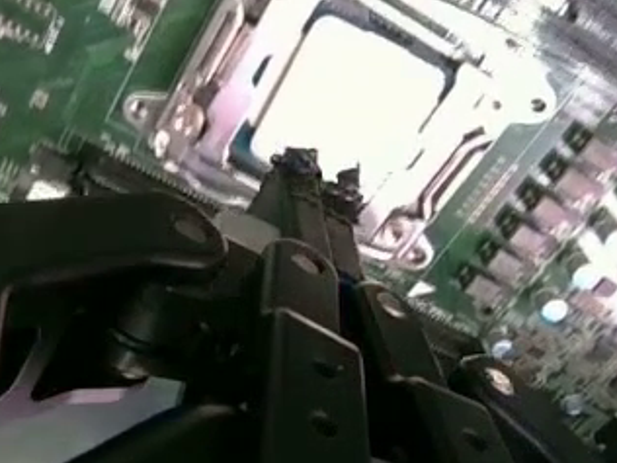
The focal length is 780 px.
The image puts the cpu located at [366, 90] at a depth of 21 centimetres.
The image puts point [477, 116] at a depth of 21 centimetres.
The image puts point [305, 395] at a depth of 8 centimetres.
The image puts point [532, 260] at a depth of 24 centimetres.
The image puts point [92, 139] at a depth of 22 centimetres.
